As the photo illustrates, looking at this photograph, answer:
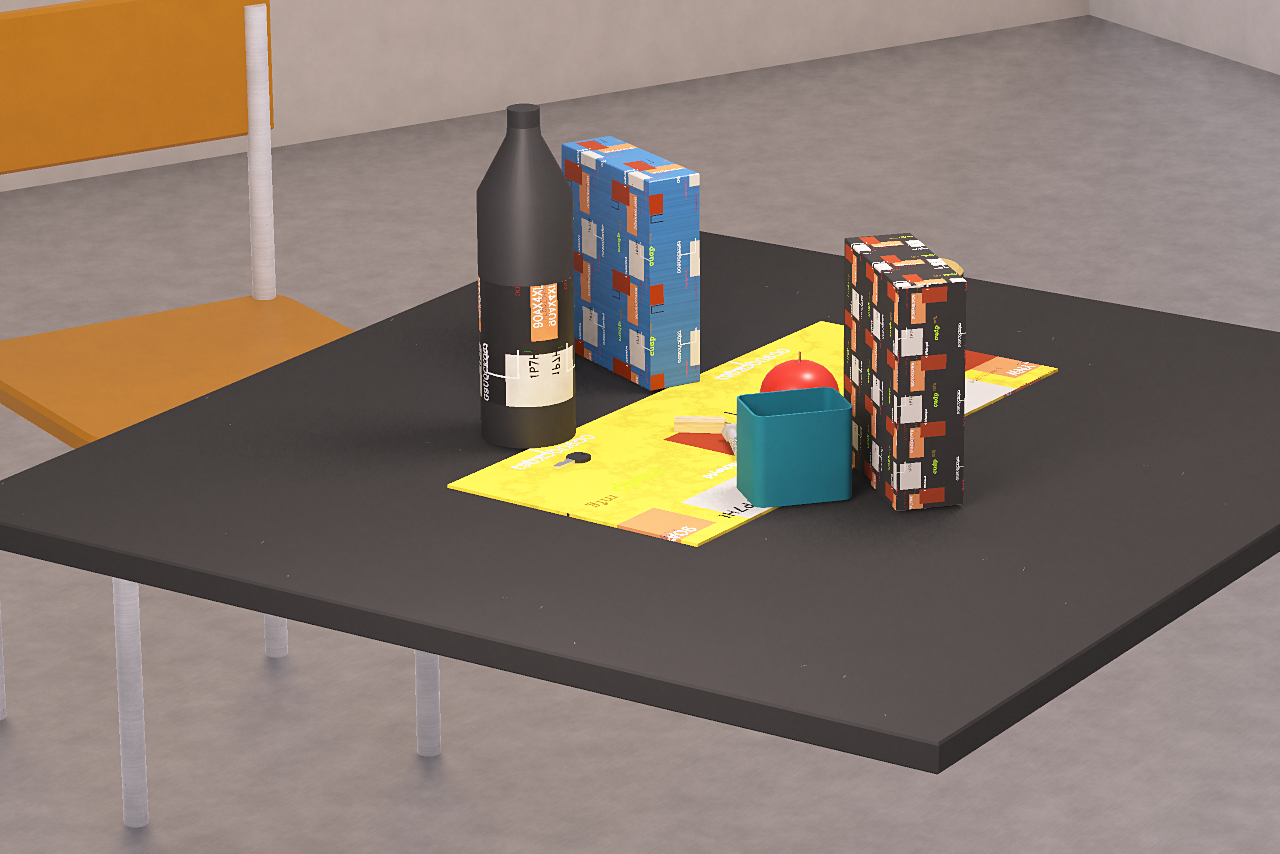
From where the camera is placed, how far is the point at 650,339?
14.505 ft

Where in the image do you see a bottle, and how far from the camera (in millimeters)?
(526, 291), 4232 millimeters

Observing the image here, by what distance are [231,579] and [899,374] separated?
23.95 inches

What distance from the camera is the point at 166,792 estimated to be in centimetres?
534.3

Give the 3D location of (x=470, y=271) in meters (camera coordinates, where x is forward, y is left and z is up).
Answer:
(7.325, 0.266, 0.244)

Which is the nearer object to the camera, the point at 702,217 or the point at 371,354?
the point at 371,354

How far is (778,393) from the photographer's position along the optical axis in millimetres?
4161

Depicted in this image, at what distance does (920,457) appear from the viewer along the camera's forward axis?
4098mm

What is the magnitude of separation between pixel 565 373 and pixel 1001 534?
1.519 ft

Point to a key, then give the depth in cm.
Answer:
(573, 459), 423.8 cm

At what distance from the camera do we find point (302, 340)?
5.444 m

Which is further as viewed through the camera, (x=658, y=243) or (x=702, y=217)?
(x=702, y=217)

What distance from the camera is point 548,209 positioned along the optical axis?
4.214 meters

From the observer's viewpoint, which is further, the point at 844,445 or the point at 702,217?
the point at 702,217

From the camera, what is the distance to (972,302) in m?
4.715

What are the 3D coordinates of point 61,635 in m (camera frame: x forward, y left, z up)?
(5.823, 0.722, -0.260)

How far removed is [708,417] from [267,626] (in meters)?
1.523

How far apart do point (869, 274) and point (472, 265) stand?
3270 mm

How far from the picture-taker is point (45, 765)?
5422mm
